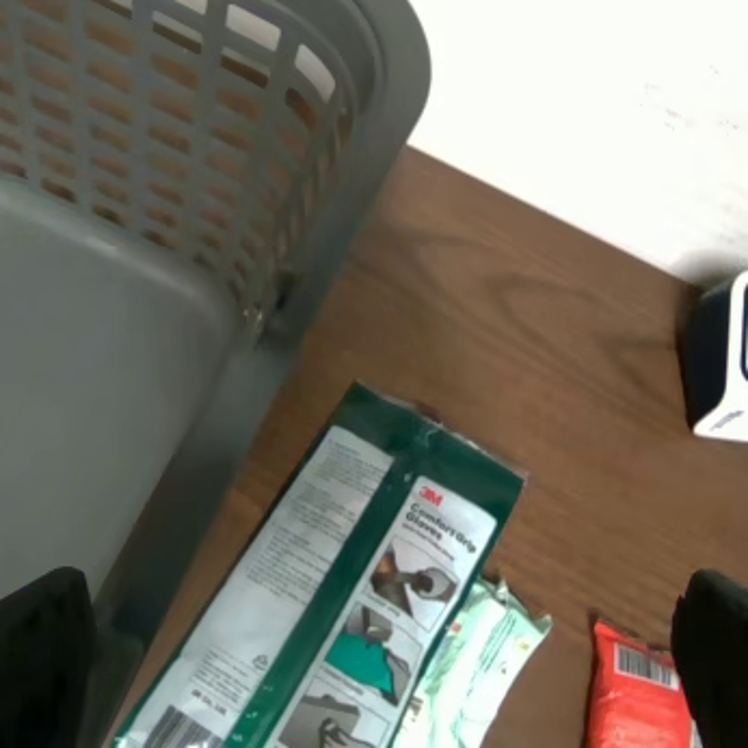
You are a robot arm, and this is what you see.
To centre the grey basket located at column 7, row 228 in the next shot, should the wrist yaw left or right? Return JSON.
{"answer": "left"}

With x increasing rightward, is the step dx from the grey basket located at column 7, row 228 to the image centre positive? Return JSON.
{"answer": "yes"}

